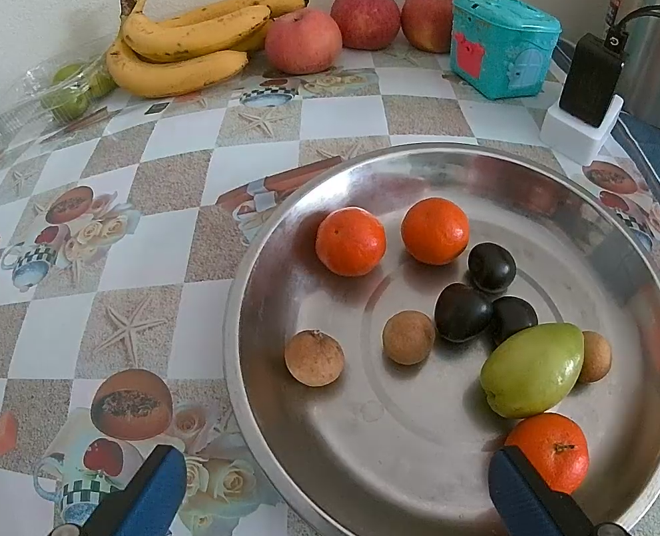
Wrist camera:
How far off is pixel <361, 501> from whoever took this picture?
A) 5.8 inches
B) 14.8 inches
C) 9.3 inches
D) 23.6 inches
A
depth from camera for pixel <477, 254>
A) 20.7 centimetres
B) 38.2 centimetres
A
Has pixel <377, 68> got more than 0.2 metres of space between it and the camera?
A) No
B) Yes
B
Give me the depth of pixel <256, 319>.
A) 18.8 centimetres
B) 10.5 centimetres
A
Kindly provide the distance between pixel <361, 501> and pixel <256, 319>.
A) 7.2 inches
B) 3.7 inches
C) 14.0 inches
B
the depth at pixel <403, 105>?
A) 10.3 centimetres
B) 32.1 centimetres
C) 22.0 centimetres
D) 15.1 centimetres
B
